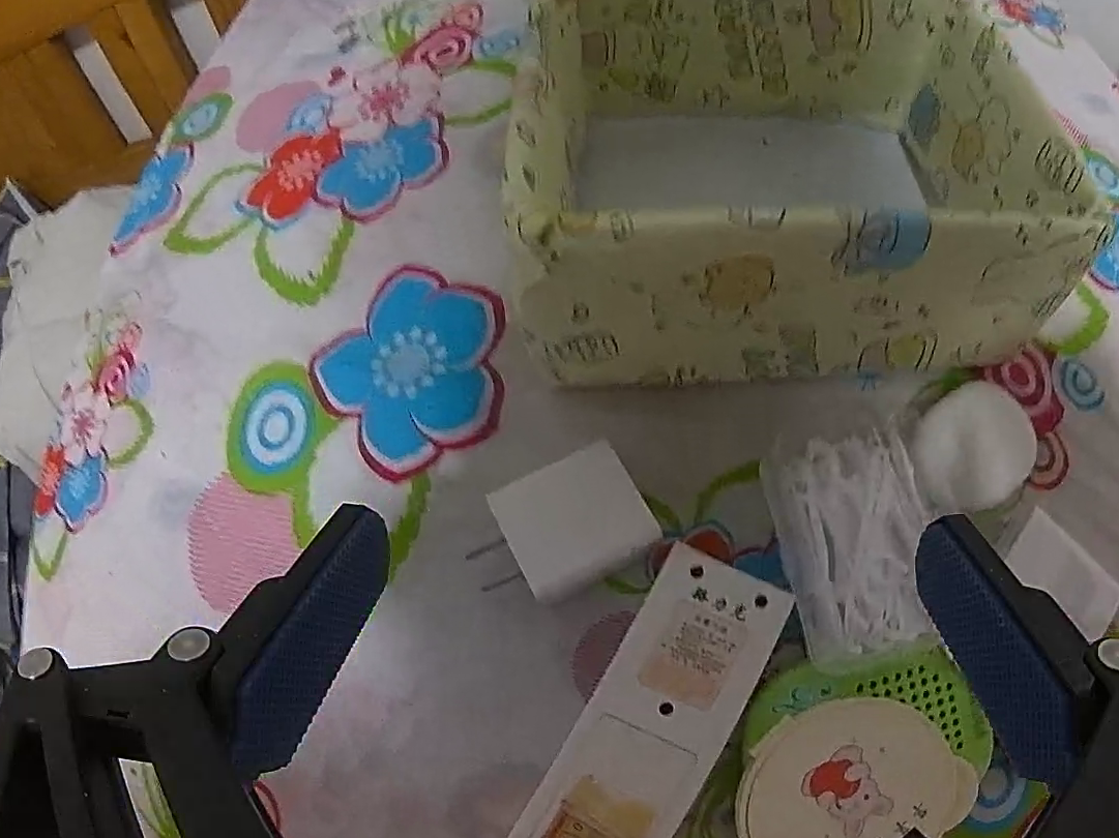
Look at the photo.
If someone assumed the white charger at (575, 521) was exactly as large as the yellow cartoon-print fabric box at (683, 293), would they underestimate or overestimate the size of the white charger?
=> overestimate
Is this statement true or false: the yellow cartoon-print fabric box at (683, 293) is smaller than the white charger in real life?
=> false
